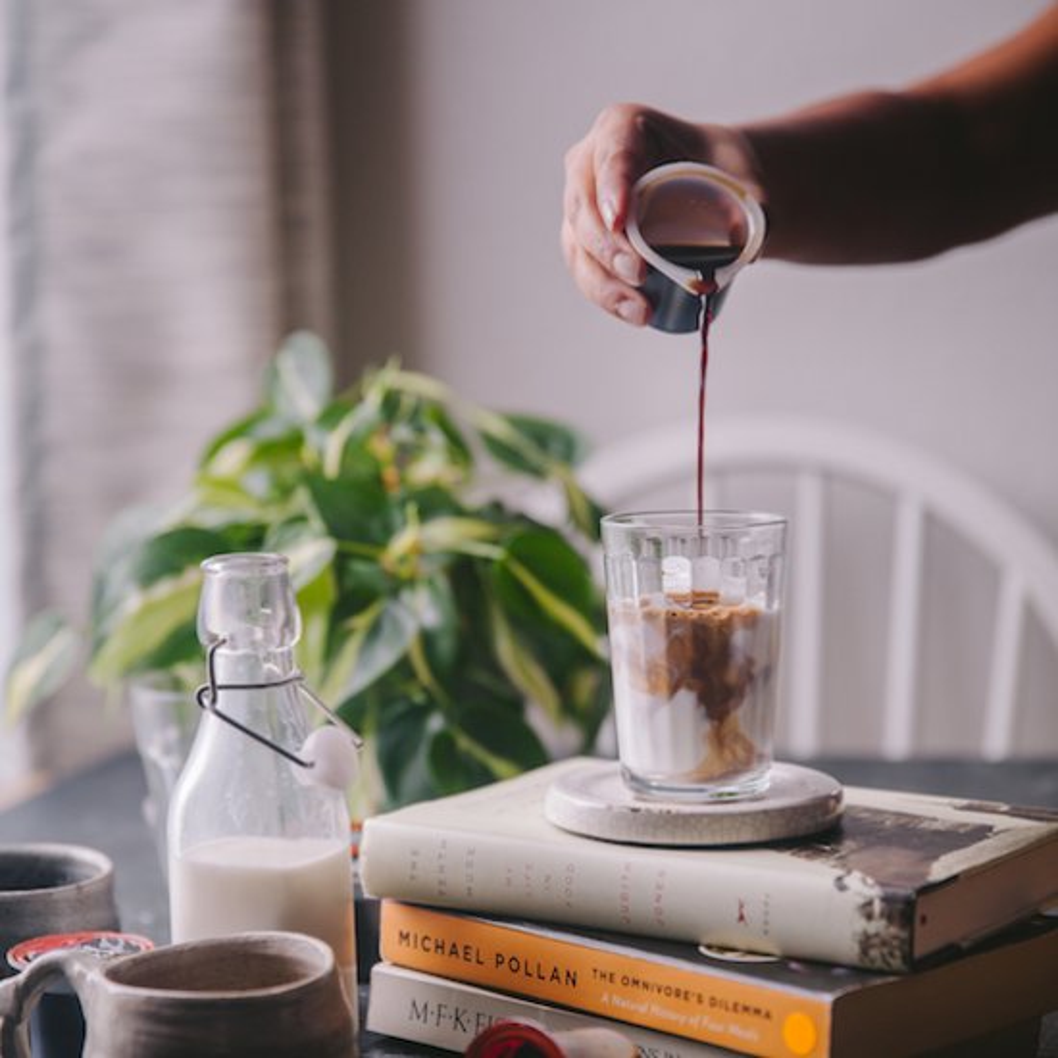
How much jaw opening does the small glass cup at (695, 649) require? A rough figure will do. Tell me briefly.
Maybe 3 inches.
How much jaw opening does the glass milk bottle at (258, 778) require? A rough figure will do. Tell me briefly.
Maybe 3 inches.
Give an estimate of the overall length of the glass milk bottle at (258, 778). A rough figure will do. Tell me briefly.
Looks like 8 inches.
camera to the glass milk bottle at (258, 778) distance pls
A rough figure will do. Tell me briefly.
About 41 inches from the camera.
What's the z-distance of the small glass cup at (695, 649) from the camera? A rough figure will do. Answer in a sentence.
It's roughly 41 inches from the lens.
